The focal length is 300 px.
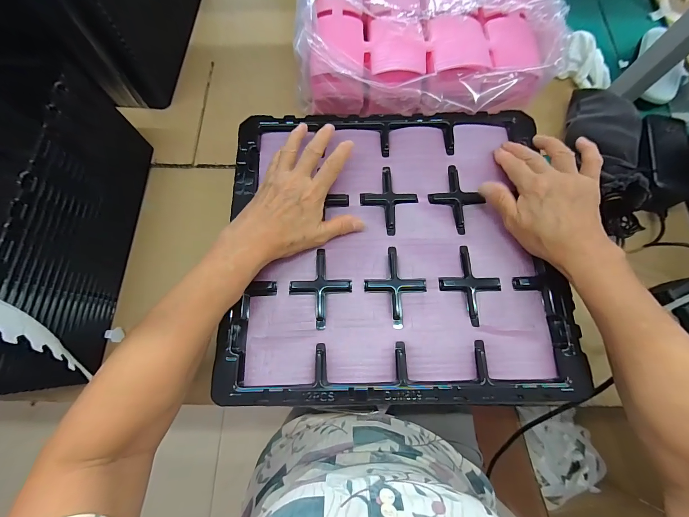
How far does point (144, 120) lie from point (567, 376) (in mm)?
641

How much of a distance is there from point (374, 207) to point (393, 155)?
75 mm

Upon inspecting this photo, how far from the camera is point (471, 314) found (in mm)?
318

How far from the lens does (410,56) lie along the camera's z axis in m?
0.381

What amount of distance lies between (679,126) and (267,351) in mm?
621

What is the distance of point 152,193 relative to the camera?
423mm

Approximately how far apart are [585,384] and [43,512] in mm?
448

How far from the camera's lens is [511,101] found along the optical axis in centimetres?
39.9

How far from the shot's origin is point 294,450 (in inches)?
15.93

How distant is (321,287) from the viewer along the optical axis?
0.322 m

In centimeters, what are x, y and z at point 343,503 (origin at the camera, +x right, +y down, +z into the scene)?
(-0.1, 19.5, 23.5)

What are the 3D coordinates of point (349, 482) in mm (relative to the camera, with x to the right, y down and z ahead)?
(4, 195, 257)

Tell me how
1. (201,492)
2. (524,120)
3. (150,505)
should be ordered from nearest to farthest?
(524,120) → (150,505) → (201,492)

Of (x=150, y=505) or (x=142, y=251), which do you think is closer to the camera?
(x=142, y=251)

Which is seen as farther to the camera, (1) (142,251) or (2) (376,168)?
(1) (142,251)

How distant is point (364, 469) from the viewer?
0.298m

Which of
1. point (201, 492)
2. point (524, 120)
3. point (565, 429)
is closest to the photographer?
point (524, 120)

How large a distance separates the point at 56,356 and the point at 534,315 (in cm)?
43.8

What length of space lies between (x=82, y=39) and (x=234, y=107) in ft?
0.624

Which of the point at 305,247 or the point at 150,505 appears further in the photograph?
the point at 150,505

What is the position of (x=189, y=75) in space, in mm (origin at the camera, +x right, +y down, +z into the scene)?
(-251, -297, 480)

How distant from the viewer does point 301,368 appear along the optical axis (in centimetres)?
29.9

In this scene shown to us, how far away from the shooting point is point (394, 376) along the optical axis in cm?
29.9
